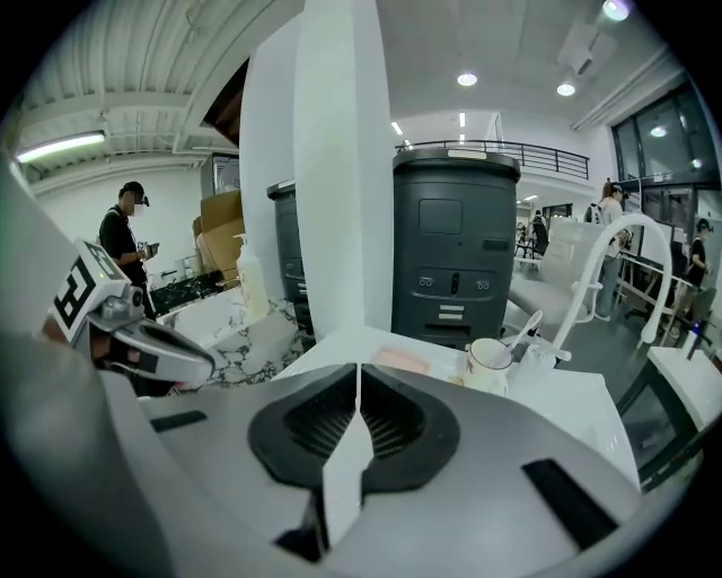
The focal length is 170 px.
How far into the scene is point [221, 230], counting from the camera? Reply in plain English.
Answer:
I'd estimate 39.2 in.
Guess how far point [264, 332] is from the lens. Reply in plain English.
Answer:
About 20.0 in.
Which object, point [318, 264] or point [390, 355], has more distance to the camera? Reply in plain English.
Answer:
It's point [318, 264].
Work out how far point [284, 257] is from the camera's viewpoint. Reply in plain English.
Answer:
About 39.2 in from the camera.
Need to know if point [305, 238] is further from the camera than point [421, 247]. (yes/no)
Answer:
No
